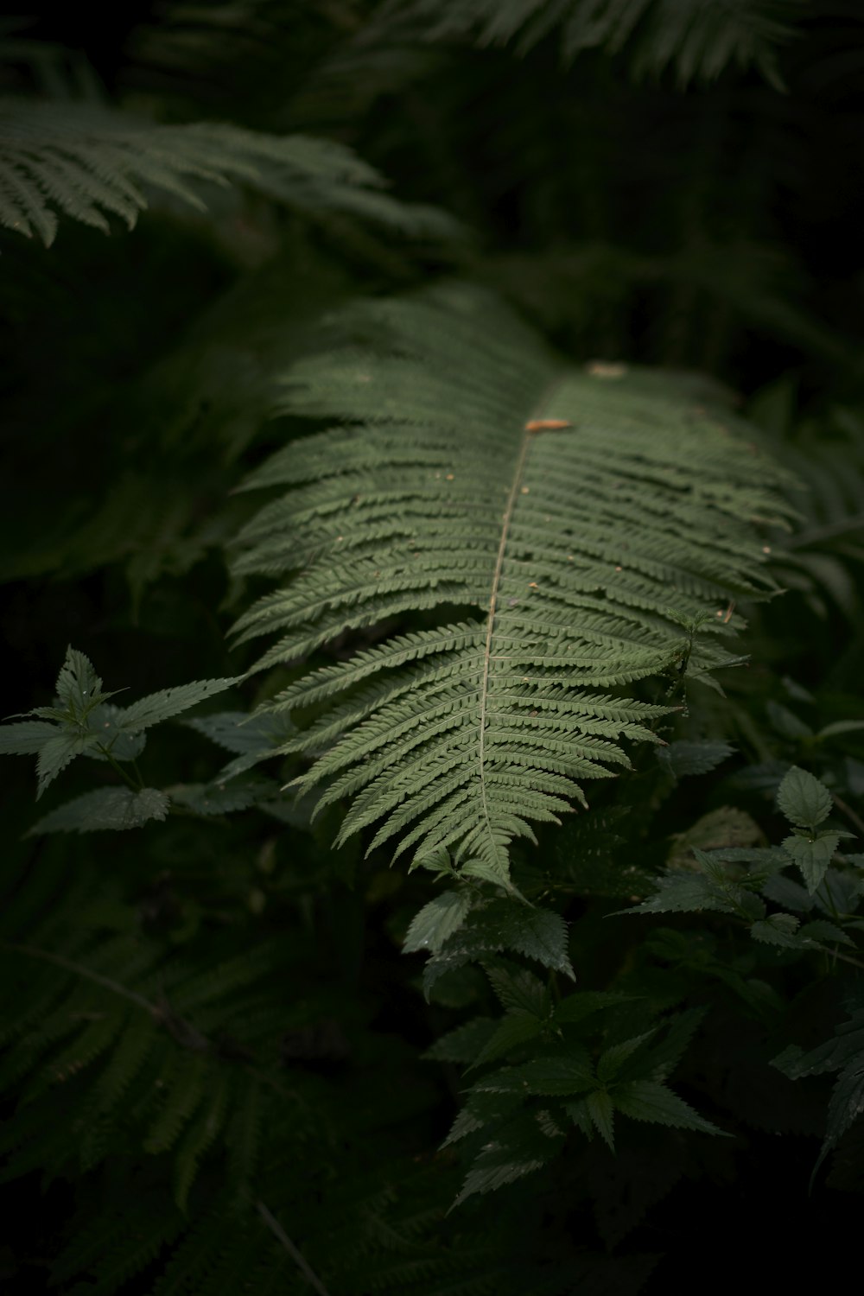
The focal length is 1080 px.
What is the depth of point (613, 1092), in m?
0.45
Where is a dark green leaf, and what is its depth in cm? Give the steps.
Position in the image: (105, 811)
Endpoints: (30, 829), (168, 800)
Apparent span = √((168 - 30)² + (829 - 800)²) = 141 px
Actual span ≈ 6.5 cm
Depth = focal length × actual span / apparent span = 1080 × 6.5 / 141 = 49.8 cm
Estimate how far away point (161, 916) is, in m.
0.61
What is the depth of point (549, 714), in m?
0.45
